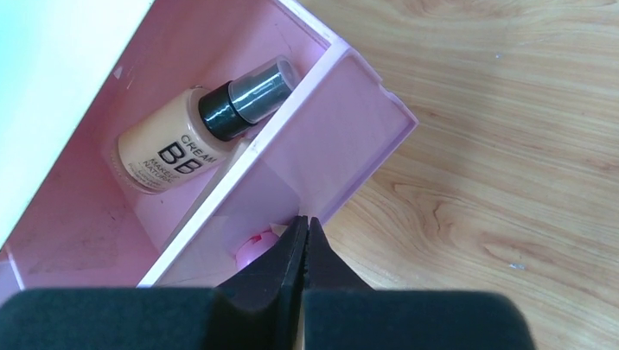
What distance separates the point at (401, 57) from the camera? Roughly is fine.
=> 13 inches.
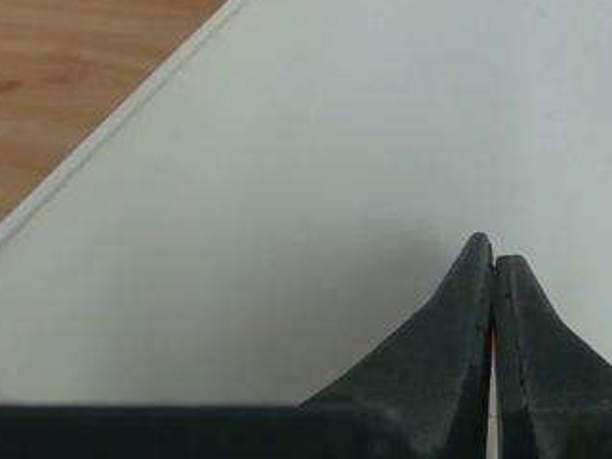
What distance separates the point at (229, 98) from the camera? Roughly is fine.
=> 6 inches.
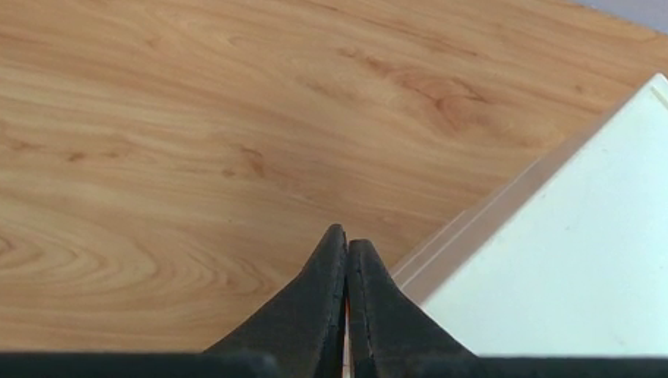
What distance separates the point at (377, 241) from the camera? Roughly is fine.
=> 17 inches.
